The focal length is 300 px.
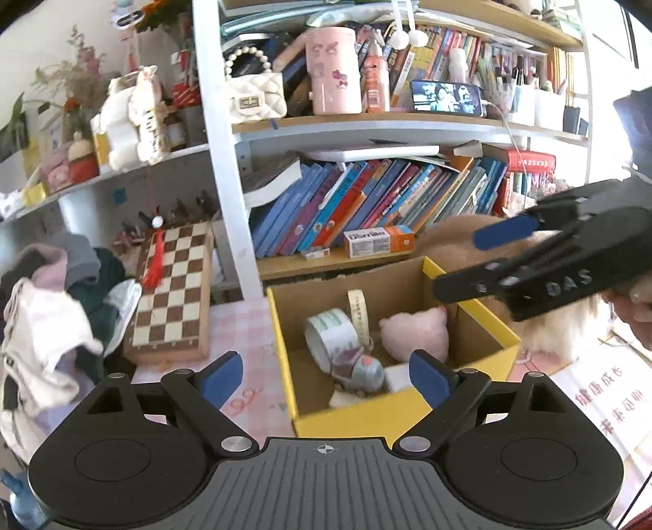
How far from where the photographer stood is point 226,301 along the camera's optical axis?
24.64 inches

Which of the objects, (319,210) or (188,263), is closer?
(188,263)

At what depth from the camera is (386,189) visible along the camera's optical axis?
0.626m

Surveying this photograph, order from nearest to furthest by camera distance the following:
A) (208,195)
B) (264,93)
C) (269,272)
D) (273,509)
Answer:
(273,509)
(264,93)
(269,272)
(208,195)

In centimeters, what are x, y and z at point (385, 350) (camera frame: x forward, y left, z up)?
(43.2, -8.5, -10.1)

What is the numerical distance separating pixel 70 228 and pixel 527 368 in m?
0.922

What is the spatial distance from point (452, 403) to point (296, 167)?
0.530m

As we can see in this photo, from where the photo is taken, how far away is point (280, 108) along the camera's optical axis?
1.487 feet

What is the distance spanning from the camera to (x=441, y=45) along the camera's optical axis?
475 mm

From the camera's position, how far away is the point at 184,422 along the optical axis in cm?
7.1

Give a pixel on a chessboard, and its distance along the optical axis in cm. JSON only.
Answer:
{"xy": [174, 293], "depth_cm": 46.8}

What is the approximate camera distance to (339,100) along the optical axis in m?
0.444

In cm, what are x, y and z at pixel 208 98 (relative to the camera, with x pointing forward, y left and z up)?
(40.1, 19.3, 29.7)

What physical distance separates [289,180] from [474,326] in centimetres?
40.5

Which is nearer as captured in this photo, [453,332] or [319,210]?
[453,332]

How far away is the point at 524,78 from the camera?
0.448m

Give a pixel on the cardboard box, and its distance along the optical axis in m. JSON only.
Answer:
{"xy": [391, 420], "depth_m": 0.253}

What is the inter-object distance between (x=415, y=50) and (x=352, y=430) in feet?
2.227

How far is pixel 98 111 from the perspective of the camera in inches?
17.85
